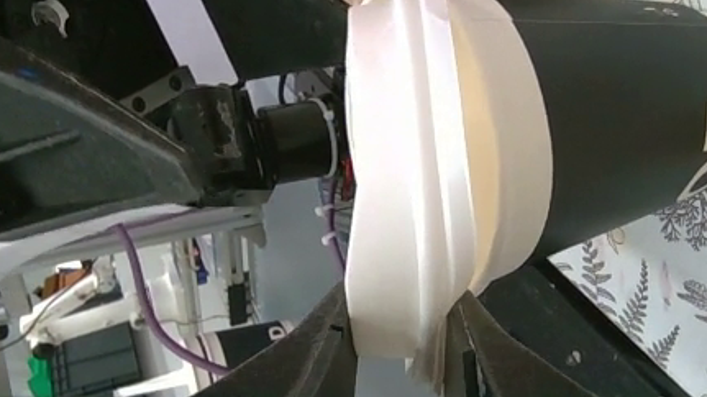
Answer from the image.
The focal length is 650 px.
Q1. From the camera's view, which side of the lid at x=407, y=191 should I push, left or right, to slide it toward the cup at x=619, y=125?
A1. left

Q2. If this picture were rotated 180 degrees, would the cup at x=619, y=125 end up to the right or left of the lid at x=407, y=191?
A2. left

